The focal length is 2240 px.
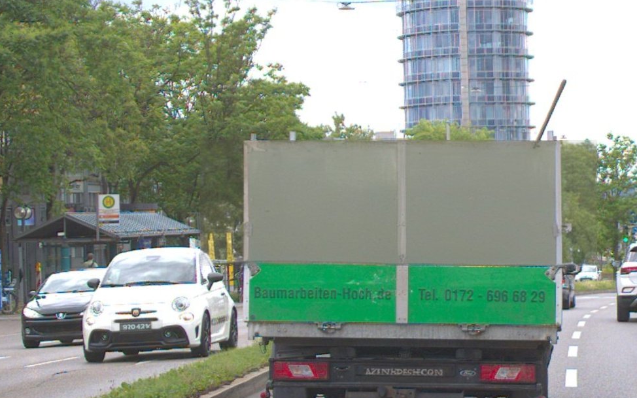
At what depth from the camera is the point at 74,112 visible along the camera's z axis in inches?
2773

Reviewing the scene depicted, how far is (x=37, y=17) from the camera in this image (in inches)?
2524

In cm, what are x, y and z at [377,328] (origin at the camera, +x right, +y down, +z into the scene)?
(39, 85, 1479)

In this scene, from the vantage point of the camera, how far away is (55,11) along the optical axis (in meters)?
61.8

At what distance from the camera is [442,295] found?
1475 centimetres

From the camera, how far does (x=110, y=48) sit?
234 feet

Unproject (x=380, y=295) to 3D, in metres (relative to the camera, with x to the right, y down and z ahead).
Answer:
(0.41, 0.63, 14.76)

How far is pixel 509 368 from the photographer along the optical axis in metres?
16.8

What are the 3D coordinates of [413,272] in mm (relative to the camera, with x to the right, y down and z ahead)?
(625, 480, 14761)

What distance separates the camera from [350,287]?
14.8 metres

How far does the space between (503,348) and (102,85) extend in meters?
55.8

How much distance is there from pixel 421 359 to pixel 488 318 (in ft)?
3.03

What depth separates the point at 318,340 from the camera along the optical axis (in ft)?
48.7

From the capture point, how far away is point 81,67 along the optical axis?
6554 centimetres

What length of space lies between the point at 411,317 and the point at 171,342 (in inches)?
596
